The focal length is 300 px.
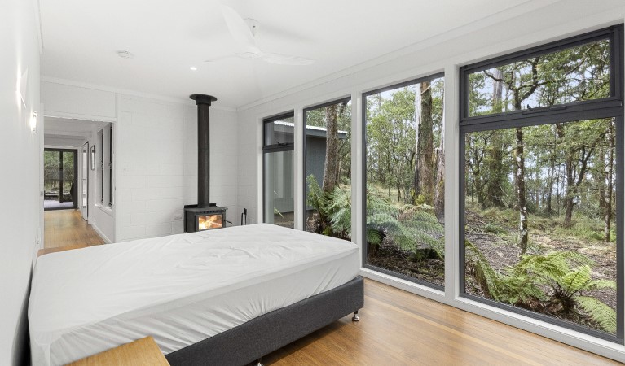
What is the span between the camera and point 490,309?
2672mm

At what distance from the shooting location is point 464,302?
2836mm

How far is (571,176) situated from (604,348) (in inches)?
48.3

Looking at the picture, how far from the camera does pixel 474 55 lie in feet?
9.06

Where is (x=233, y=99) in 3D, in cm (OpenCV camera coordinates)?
(-142, -150, 549)

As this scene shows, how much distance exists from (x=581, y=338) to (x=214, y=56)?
4264 mm

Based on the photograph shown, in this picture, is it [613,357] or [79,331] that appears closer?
[79,331]

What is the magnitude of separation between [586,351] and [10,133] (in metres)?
3.49

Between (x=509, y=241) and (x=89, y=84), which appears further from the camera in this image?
(x=89, y=84)

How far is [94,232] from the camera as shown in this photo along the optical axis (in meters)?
6.51

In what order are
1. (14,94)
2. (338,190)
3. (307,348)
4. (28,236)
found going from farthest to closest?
(338,190) → (307,348) → (28,236) → (14,94)

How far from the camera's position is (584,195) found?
2.33 m

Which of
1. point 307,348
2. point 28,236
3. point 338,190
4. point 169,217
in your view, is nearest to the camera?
point 28,236

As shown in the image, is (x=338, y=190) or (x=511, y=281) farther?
(x=338, y=190)

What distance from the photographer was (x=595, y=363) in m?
2.04

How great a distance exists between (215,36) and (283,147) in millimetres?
2315

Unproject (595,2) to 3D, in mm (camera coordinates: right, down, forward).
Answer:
(1998, -1281, 2154)

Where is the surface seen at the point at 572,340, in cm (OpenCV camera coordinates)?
(191, 116, 224)

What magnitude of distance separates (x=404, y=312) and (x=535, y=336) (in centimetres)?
98

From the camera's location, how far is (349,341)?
7.41 feet

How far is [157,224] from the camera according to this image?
5.23m

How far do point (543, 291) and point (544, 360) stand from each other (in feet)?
2.21

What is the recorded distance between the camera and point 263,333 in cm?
189
